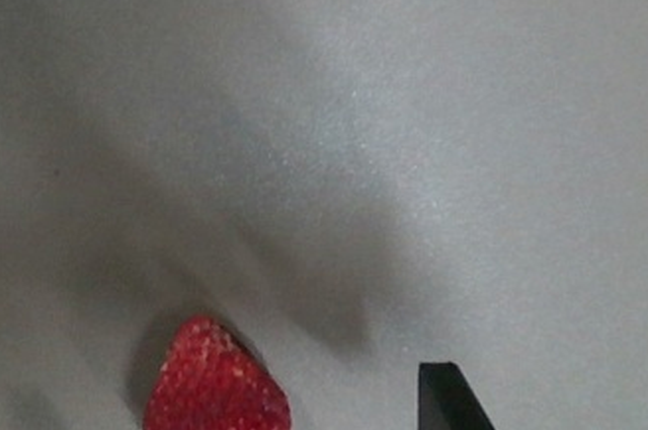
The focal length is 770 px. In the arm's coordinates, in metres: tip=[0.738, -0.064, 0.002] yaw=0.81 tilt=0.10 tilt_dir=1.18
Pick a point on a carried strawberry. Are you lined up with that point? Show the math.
Carried strawberry: pixel (218, 413)
Where the gripper would land: (197, 399)
Error right in the picture ≈ 0.004 m
Error up in the picture ≈ 0.003 m
Picture right, in the arm's axes = (cos(yaw), sin(yaw)) = (cos(0.81), sin(0.81)) = (0.689, 0.724)
Picture up, in the arm's axes = (-sin(yaw), cos(yaw)) = (-0.724, 0.689)
Move = error right * picture right + error up * picture up = 0.004 * (0.689, 0.724) + 0.003 * (-0.724, 0.689) = (0.001, 0.005) m
Target = tip + move = (0.738, -0.064) + (0.001, 0.005) = (0.739, -0.059) m
Length of the move = sqrt(0.001^2 + 0.005^2) = 0.005 m
Lined up (within 0.02 m)? 0.005 < 0.02, so yes
